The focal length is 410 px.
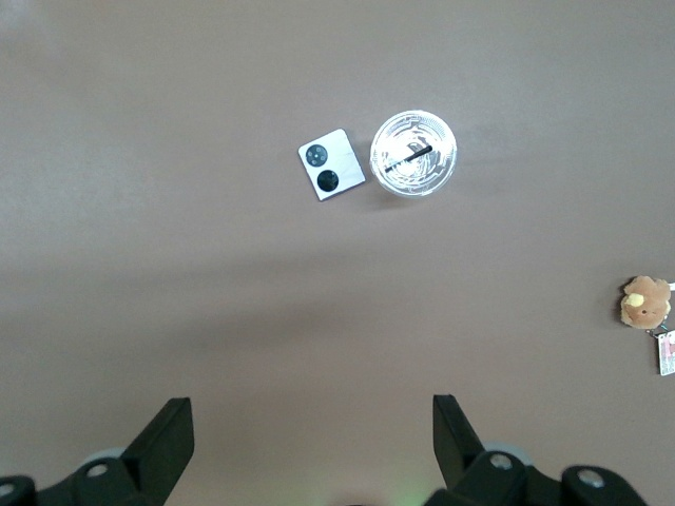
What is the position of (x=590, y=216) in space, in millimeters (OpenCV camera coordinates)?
(372, -57, 603)

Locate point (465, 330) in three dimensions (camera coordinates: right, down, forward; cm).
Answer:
(19.8, 12.0, 64.3)

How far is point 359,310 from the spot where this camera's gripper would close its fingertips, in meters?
0.487

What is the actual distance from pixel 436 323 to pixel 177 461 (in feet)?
1.798

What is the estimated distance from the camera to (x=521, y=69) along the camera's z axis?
57.4cm

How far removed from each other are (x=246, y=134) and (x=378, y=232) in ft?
0.813

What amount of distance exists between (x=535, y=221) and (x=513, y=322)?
15.9cm

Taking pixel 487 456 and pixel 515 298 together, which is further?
pixel 515 298

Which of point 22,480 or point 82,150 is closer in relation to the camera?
point 22,480

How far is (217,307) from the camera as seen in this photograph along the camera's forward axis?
662mm

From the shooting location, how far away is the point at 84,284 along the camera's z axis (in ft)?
2.192

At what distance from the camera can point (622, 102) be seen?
0.573 m

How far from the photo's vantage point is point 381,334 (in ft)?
2.142

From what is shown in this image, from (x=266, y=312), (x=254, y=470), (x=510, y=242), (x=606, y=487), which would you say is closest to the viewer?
(x=606, y=487)

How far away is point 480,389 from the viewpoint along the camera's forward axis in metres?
0.658

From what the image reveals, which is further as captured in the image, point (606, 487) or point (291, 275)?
point (291, 275)

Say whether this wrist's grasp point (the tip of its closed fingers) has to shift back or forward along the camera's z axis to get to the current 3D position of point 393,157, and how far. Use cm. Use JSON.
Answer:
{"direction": "forward", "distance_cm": 31.5}

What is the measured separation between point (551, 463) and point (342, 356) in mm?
392

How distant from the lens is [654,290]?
590 mm

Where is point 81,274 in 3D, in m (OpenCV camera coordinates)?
(-0.425, 0.033, 0.665)

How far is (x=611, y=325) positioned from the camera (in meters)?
0.628

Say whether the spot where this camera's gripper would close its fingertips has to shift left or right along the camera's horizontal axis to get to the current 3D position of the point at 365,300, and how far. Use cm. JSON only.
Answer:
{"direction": "right", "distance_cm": 5.1}

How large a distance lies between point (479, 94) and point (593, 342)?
420mm

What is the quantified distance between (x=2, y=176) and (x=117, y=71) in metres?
0.256

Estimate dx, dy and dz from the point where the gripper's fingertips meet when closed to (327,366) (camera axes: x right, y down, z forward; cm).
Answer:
(-1.0, 12.3, 50.4)

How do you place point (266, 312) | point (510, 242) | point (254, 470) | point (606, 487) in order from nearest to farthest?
point (606, 487)
point (510, 242)
point (266, 312)
point (254, 470)

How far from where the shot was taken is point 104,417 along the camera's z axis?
27.91 inches
